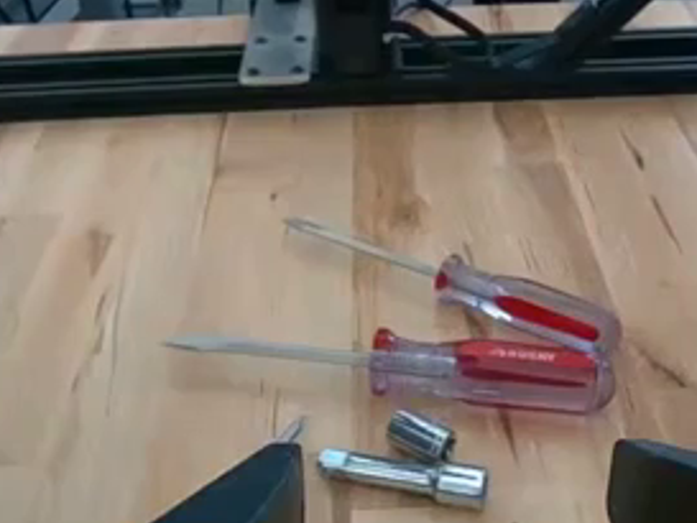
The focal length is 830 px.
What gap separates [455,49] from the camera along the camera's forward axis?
0.630 metres

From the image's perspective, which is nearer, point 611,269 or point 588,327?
point 588,327

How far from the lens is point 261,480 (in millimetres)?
88

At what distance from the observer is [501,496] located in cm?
32.9

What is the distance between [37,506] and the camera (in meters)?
0.342

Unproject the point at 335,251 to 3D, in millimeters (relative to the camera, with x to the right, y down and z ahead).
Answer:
(-7, -5, 474)

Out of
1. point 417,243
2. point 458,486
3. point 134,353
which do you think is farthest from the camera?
point 417,243

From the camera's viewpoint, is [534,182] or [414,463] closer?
[414,463]

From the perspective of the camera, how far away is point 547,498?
1.069 feet

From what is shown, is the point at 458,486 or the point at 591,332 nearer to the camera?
the point at 458,486

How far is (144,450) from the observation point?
36.4 cm

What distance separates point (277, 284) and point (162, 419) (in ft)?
0.345

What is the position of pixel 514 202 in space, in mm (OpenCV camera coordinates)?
(101, -35, 501)

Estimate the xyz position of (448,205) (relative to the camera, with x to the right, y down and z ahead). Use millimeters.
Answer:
(61, -33, 502)

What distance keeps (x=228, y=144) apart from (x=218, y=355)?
213 mm

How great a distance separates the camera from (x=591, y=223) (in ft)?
1.569

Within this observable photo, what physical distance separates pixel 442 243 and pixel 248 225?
0.116 metres

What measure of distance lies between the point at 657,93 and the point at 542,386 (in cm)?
33.0

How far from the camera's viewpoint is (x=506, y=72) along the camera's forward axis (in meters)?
0.599

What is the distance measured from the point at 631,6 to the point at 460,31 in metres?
0.144

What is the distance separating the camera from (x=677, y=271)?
1.436 feet

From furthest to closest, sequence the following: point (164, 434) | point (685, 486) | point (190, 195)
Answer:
1. point (190, 195)
2. point (164, 434)
3. point (685, 486)

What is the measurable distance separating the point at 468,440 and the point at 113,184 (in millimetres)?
306
